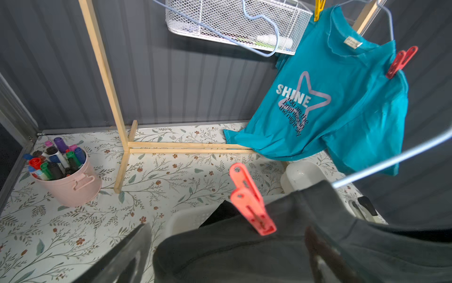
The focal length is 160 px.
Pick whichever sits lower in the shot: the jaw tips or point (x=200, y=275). point (x=200, y=275)
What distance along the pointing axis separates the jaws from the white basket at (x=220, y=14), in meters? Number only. 0.392
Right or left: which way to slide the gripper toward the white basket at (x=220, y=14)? left
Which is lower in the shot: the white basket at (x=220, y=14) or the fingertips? the fingertips
